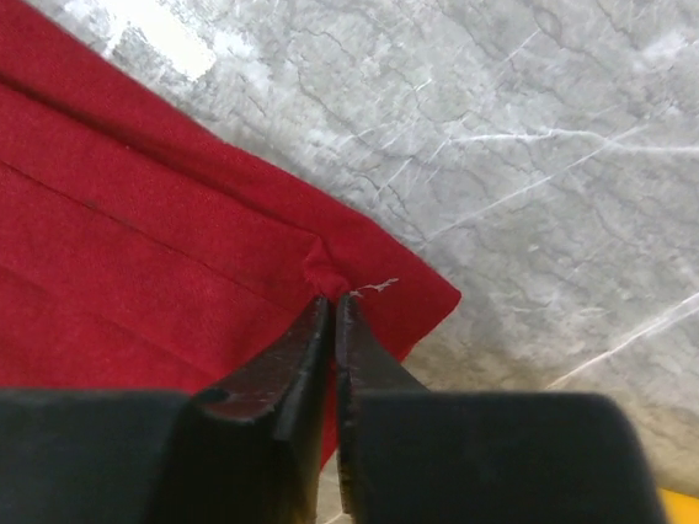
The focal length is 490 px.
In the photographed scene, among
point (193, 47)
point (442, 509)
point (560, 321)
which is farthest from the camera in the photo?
point (560, 321)

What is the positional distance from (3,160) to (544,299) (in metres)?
0.172

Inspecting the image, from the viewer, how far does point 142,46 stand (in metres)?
0.128

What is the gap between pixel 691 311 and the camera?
183 millimetres

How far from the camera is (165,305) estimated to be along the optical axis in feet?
0.478

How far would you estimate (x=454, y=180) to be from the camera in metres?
0.153

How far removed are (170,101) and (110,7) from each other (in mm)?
27

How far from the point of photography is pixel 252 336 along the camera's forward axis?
15.3 centimetres

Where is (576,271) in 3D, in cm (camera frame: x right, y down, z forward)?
(8.0, 0.3, 17.0)

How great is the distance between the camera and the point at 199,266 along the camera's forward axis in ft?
0.473

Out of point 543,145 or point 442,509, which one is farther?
point 543,145

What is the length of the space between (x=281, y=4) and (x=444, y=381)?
133 mm

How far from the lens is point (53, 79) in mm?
125

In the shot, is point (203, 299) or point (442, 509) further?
point (203, 299)

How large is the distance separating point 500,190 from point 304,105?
0.223ft

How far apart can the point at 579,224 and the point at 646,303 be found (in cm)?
4.5

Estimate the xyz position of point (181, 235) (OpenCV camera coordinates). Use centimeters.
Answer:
(-4.9, -0.8, 14.1)

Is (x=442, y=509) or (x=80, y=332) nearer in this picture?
(x=442, y=509)

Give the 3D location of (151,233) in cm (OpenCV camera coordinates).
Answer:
(-5.7, -0.8, 14.0)

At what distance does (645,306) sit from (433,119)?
109 millimetres

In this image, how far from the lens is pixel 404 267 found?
0.155 metres

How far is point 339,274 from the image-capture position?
151mm

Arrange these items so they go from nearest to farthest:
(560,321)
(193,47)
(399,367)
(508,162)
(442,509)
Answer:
(442,509) → (399,367) → (193,47) → (508,162) → (560,321)
